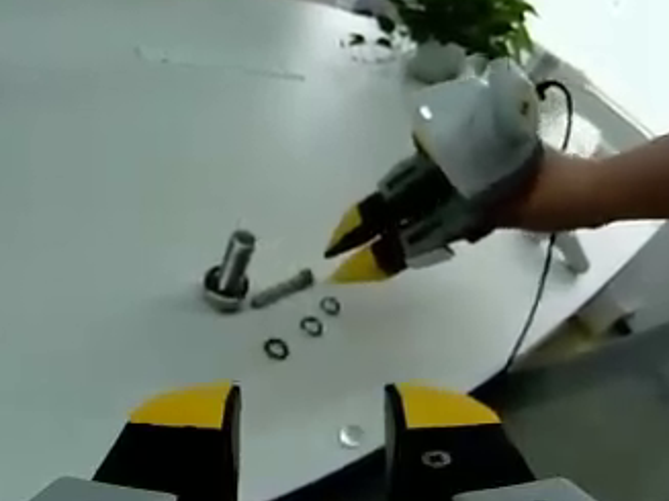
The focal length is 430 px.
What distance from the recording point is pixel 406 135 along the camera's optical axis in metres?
0.714

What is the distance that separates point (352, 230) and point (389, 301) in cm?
10.0

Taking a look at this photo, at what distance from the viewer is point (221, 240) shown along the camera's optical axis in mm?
380

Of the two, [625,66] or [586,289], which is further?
[625,66]

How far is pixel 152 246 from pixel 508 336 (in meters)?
0.369

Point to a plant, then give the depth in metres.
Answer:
(459, 7), 0.884 metres

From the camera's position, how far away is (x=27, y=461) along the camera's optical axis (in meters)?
0.186

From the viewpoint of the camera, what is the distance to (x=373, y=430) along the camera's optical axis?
0.305 meters

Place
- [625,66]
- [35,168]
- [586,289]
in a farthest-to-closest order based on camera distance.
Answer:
[625,66], [586,289], [35,168]

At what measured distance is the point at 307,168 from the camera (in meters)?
0.516

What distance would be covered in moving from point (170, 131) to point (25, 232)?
22.4 centimetres

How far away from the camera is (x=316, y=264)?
407 millimetres

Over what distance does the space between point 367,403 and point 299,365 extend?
0.060 meters

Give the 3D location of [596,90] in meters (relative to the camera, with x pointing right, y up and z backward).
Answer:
(1.669, 0.935, -2.228)

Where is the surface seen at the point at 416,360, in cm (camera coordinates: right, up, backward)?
(7.2, -9.8, -37.0)

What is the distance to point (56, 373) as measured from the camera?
233mm

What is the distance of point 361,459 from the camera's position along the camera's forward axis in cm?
28.8

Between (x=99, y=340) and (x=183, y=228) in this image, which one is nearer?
(x=99, y=340)
